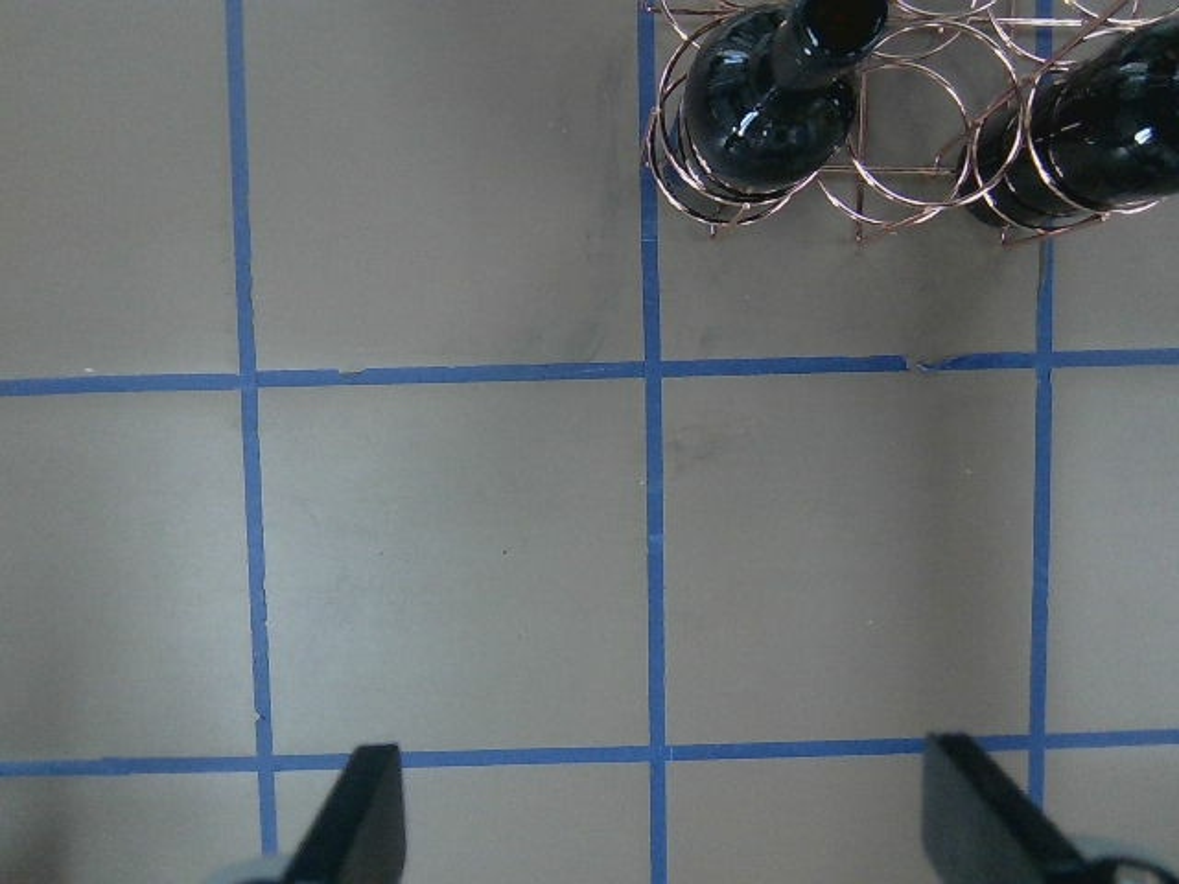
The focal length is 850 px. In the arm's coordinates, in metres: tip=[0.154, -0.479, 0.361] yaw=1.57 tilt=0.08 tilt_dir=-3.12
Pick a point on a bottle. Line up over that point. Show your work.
Bottle: pixel (1102, 133)
Where the gripper would land: (617, 527)
Gap right in the picture ≈ 0.205 m
Gap up in the picture ≈ 0.183 m
Picture right, in the arm's axes = (cos(yaw), sin(yaw)) = (cos(1.57), sin(1.57)) = (0.001, 1.000)
Picture up, in the arm's axes = (-sin(yaw), cos(yaw)) = (-1.000, 0.001)
Move = gap right * picture right + gap up * picture up = 0.205 * (0.001, 1.000) + 0.183 * (-1.000, 0.001) = (-0.183, 0.205) m
New position = tip + move = (0.154, -0.479) + (-0.183, 0.205) = (-0.029, -0.274) m
Distance to move = sqrt((-0.183)^2 + 0.205^2) = 0.275 m
Lined up to begin with (within 0.02 m)? 0.275 >= 0.02, so no
